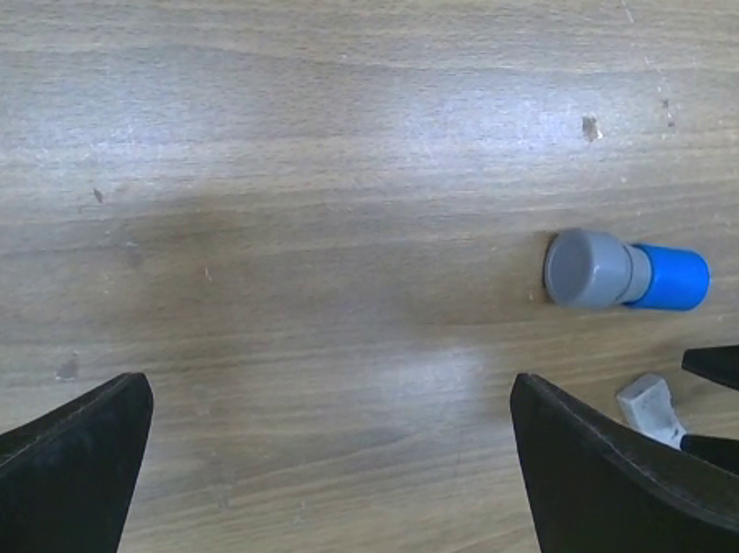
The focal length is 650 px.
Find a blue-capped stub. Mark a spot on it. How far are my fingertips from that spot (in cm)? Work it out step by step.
Where the fingertips would meet: at (328, 388), depth ≈ 14.9 cm
Blue-capped stub: at (678, 283), depth ≈ 26.4 cm
Ahead = object depth - fingertip depth = 26.4 - 14.9 = 11.5 cm
Right of the fingertips ≈ 13.9 cm
Down from the fingertips ≈ -2.8 cm
Straight-line distance = √(ahead² + right² + down²) = √(11.5² + 13.9² + (-2.8)²) = 18.3 cm
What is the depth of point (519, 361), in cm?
28.3
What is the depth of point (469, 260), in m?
0.269
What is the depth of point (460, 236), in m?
0.265
